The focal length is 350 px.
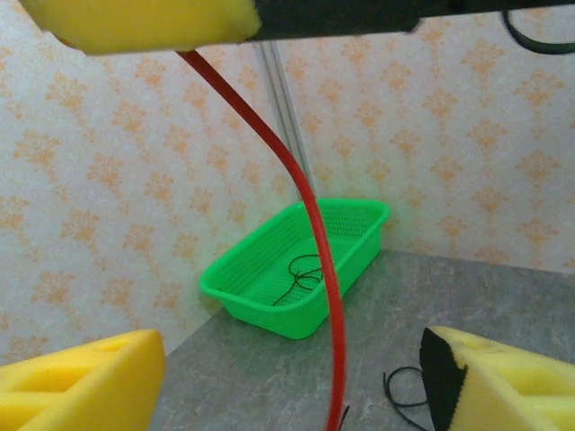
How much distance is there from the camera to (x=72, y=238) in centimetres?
52.3

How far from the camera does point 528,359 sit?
0.071m

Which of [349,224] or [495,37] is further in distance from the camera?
[349,224]

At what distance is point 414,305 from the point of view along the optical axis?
587mm

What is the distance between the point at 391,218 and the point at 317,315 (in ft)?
1.089

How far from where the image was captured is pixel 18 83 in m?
0.464

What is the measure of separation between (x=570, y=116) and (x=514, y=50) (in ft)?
0.416

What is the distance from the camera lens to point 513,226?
2.095ft

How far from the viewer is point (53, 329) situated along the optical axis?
0.510 m

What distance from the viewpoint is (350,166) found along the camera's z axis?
2.613 feet

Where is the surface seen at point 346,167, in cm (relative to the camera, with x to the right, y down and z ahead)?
(14.4, -11.1, 80.5)

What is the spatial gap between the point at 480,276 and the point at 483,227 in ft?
0.375

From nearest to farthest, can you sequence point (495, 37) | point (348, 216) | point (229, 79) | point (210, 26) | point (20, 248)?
point (210, 26) < point (20, 248) < point (495, 37) < point (229, 79) < point (348, 216)

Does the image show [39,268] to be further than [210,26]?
Yes

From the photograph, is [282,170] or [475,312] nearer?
[475,312]

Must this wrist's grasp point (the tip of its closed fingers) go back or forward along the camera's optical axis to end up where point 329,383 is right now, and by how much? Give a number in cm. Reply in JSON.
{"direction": "forward", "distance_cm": 40.1}

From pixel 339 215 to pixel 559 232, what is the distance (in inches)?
16.13

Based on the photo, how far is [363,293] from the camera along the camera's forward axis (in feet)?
2.136

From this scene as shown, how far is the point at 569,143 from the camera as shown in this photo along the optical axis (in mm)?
532

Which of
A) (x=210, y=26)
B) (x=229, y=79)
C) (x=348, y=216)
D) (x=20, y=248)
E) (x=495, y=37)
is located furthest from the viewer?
(x=348, y=216)

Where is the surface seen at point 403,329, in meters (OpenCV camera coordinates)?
(0.188, 0.176, 0.548)

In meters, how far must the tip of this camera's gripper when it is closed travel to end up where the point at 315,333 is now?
0.527

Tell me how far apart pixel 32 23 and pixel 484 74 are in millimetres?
666

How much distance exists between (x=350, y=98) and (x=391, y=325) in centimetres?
44.5

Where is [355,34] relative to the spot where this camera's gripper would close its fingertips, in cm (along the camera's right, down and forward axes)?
(1.2, -6.8, -3.0)

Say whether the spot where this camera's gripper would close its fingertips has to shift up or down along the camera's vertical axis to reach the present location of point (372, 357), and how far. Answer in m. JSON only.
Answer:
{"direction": "down", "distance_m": 0.172}

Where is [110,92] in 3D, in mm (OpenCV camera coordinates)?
(-272, -194, 551)
